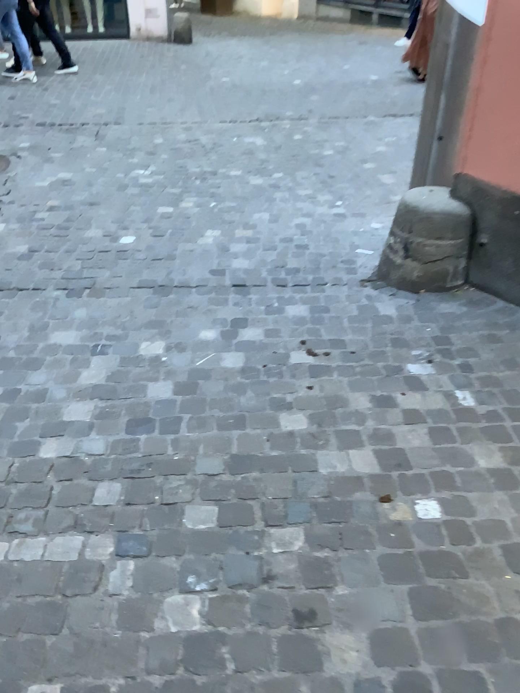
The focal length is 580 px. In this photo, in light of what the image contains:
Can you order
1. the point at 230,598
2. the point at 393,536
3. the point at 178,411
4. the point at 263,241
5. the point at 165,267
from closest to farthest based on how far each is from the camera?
1. the point at 230,598
2. the point at 393,536
3. the point at 178,411
4. the point at 165,267
5. the point at 263,241

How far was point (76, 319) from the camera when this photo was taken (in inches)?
99.2

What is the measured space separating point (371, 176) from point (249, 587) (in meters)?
3.42

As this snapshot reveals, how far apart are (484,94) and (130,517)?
2.20 metres

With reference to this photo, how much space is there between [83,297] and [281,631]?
6.05 ft

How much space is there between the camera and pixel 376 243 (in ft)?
10.6

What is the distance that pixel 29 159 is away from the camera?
4492 mm

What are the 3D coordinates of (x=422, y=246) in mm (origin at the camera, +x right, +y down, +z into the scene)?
(770, -437, 2725)

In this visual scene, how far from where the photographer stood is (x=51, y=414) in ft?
6.45

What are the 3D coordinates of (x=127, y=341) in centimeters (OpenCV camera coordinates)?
(-54, 1, 237)

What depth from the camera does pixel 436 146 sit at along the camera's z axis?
2941 mm

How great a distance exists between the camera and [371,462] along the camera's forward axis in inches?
69.3

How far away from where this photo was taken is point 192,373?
7.13 ft

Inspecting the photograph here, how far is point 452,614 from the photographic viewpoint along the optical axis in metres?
1.32

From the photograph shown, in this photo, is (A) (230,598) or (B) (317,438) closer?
(A) (230,598)

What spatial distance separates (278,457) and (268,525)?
0.27 m

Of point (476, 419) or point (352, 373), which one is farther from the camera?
point (352, 373)

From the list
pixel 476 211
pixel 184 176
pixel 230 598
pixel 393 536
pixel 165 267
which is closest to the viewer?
pixel 230 598

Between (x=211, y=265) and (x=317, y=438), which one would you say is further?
(x=211, y=265)

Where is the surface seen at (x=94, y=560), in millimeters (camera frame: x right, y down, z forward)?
(-410, 553, 1446)

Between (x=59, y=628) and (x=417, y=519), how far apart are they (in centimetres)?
93

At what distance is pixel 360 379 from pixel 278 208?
5.97 ft

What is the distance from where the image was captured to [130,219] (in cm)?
350
